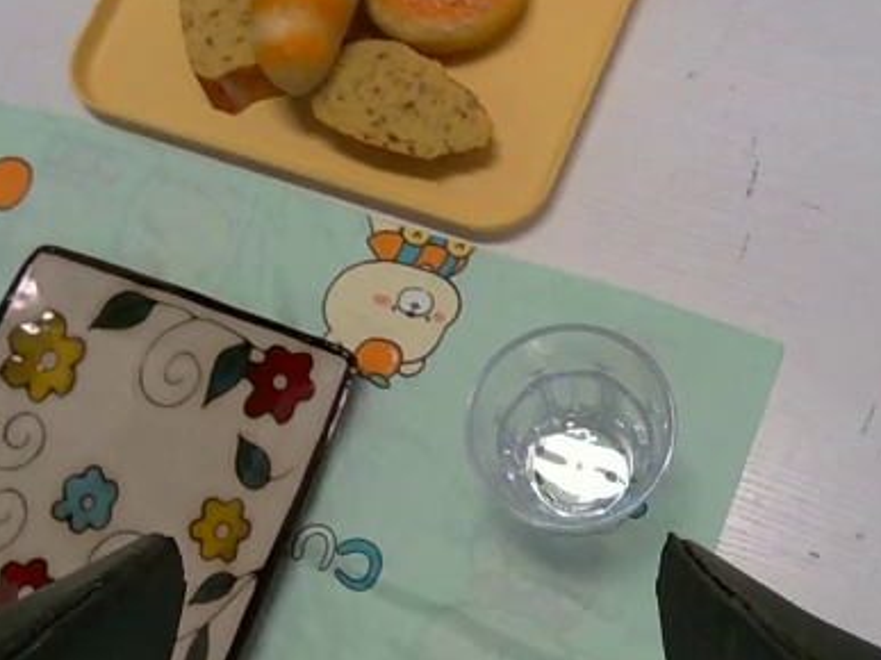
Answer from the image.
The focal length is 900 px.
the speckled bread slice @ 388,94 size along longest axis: 3.6 in
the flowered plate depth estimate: 18.8 in
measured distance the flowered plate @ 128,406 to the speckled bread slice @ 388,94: 8.5 in
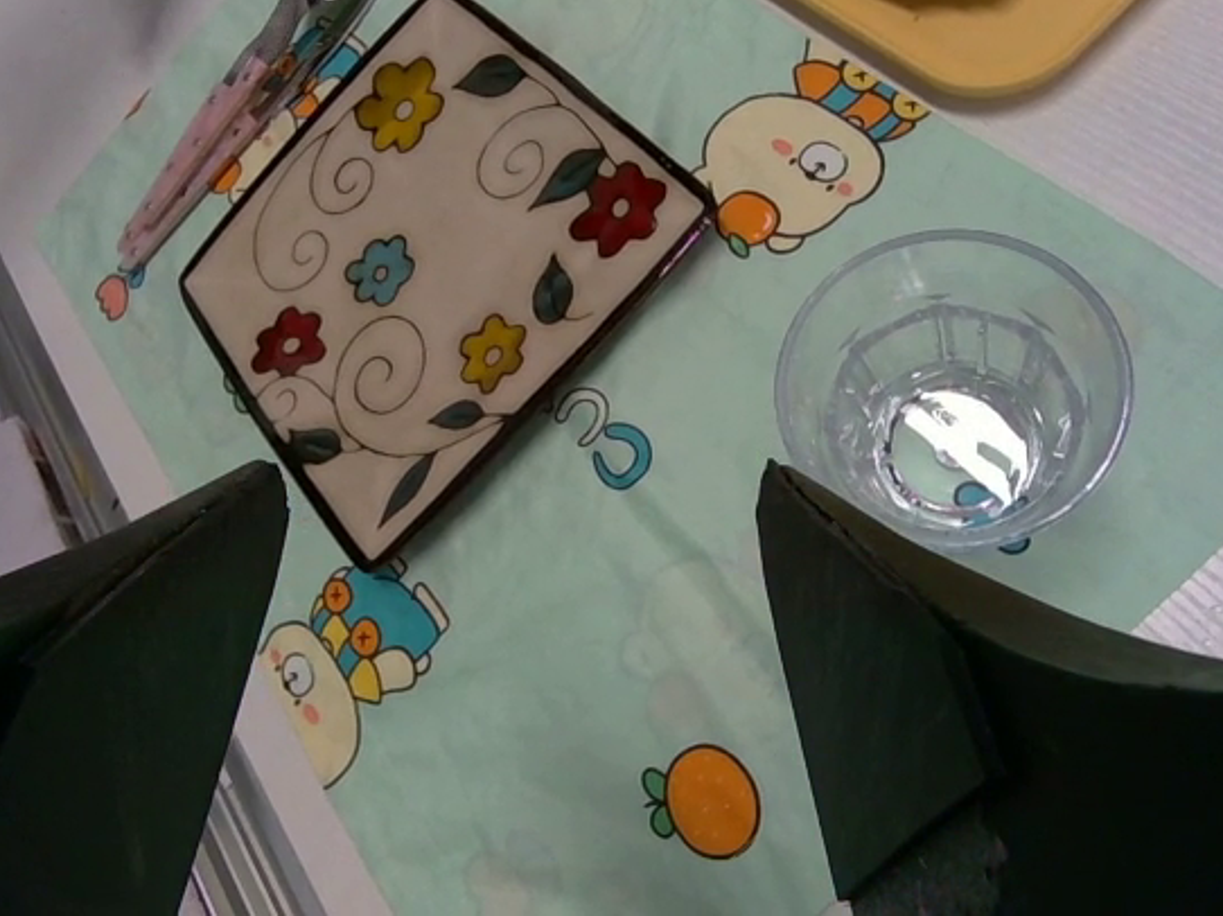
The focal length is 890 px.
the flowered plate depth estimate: 15.9 in
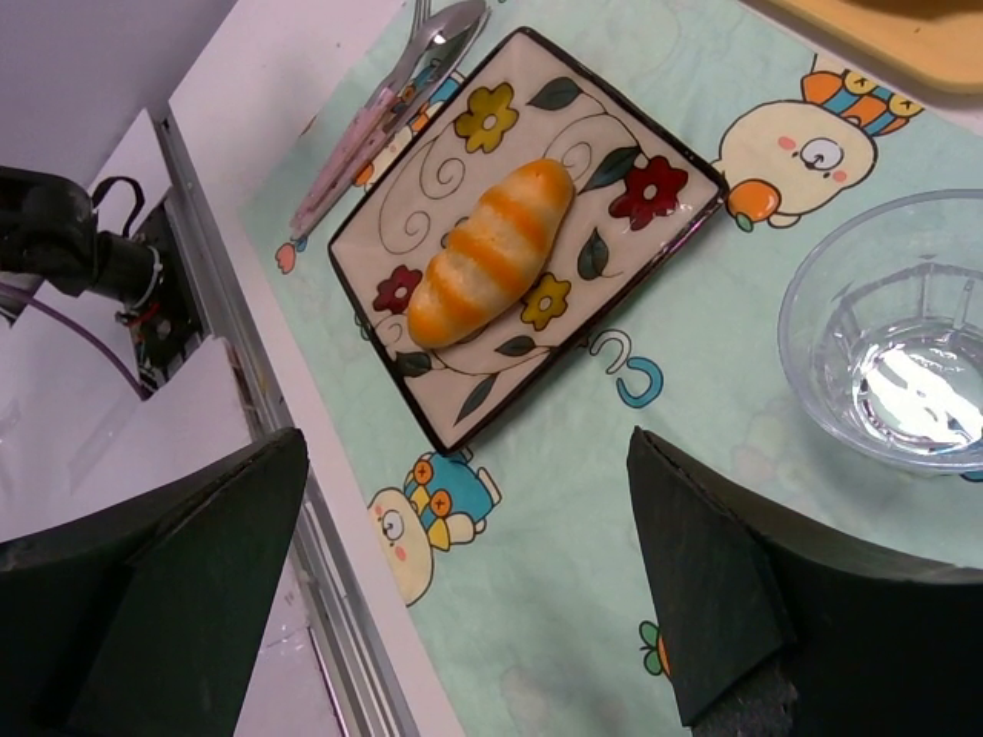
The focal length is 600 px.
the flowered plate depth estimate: 15.1 in
